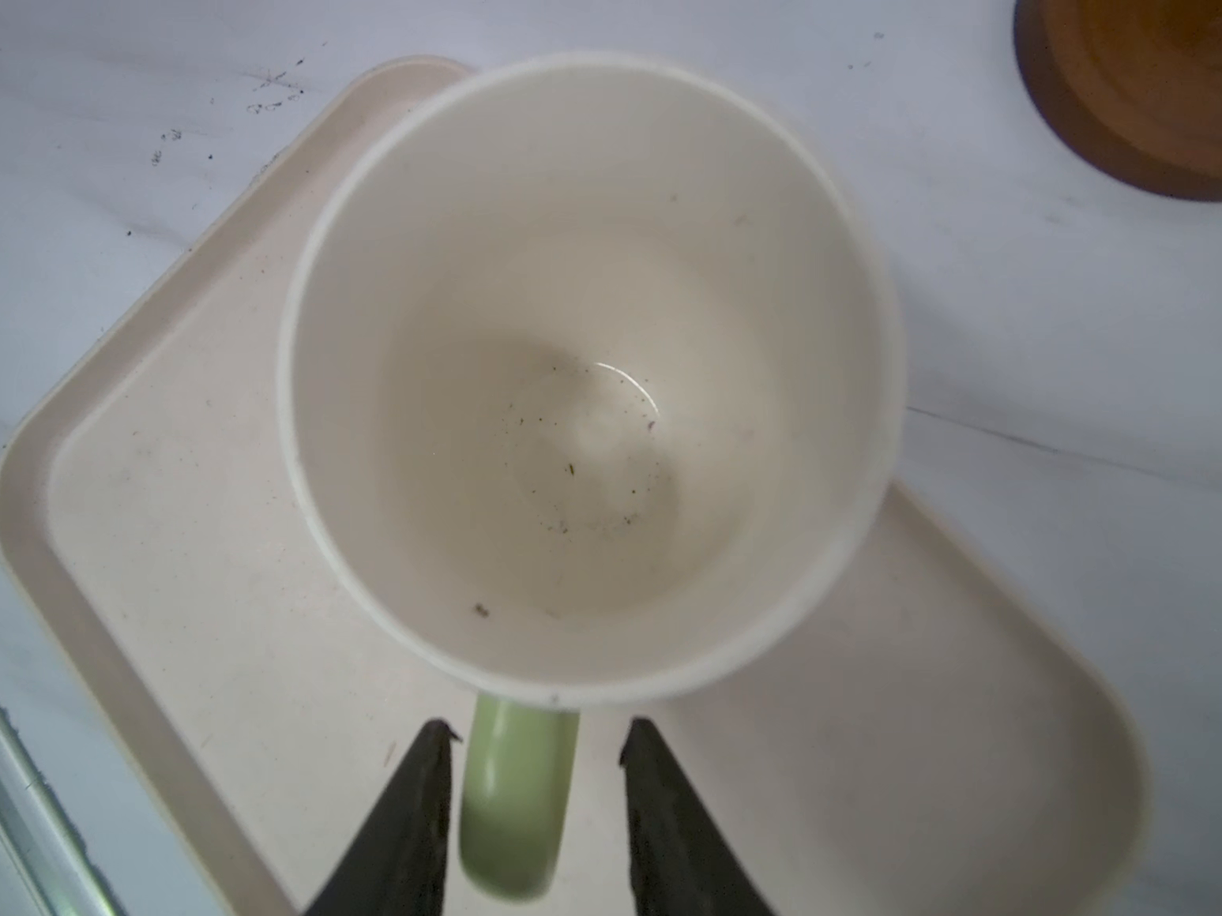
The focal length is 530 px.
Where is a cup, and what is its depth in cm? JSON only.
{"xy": [659, 396], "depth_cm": 15.6}
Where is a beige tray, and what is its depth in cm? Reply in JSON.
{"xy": [918, 771], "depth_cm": 15.1}
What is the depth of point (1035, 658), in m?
0.150
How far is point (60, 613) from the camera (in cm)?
18.0
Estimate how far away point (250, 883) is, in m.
0.163
